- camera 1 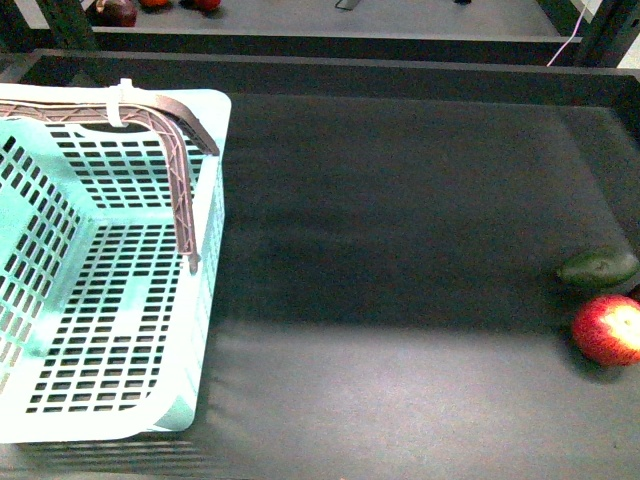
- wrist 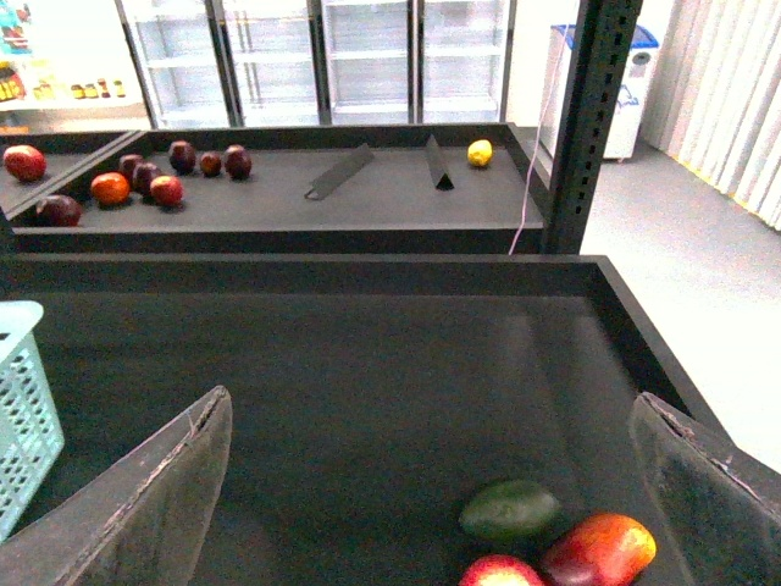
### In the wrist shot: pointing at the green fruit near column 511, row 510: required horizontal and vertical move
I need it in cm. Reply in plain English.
Correction is 10.7 centimeters right and 33.7 centimeters down.

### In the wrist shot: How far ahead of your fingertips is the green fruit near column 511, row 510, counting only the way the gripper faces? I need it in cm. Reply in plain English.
Around 22.3 centimeters forward.

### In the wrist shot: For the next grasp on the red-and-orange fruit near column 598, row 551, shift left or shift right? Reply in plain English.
I'm going with right.

